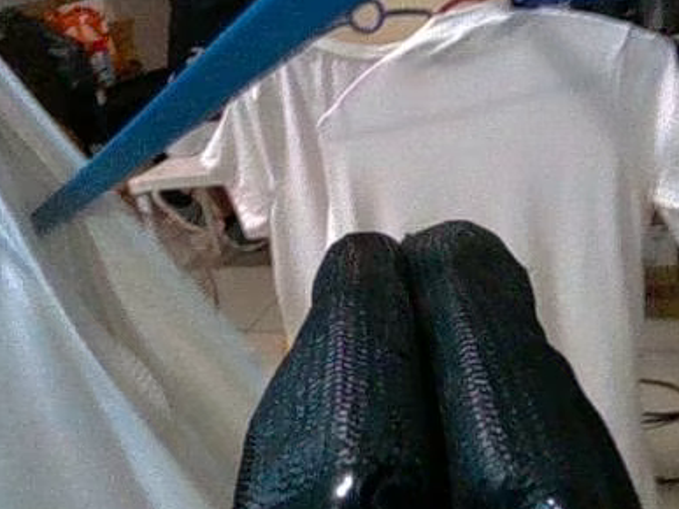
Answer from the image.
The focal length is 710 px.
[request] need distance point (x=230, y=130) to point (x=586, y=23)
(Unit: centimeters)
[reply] 44.0 cm
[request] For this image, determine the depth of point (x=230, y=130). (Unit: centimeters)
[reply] 87.6 cm
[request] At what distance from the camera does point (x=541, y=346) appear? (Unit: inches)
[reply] 2.7 in
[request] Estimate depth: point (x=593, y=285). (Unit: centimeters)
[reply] 74.5 cm
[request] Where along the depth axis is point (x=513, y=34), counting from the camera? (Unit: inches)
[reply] 26.6 in
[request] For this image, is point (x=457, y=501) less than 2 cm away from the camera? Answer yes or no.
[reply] no
